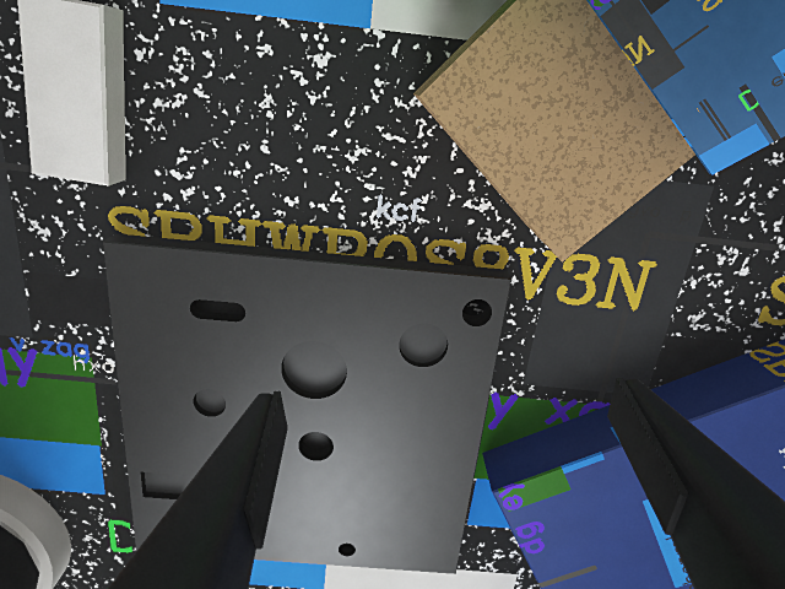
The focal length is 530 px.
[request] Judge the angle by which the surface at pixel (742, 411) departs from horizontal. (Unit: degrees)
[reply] 0
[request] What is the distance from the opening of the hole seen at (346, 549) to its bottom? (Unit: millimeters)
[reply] 6
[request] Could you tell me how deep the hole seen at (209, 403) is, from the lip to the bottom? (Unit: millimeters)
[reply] 4
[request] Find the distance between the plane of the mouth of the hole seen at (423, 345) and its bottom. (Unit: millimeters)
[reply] 4
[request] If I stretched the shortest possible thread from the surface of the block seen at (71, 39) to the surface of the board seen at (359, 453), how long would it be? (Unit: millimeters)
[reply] 24
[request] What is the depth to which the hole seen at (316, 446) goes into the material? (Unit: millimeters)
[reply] 9
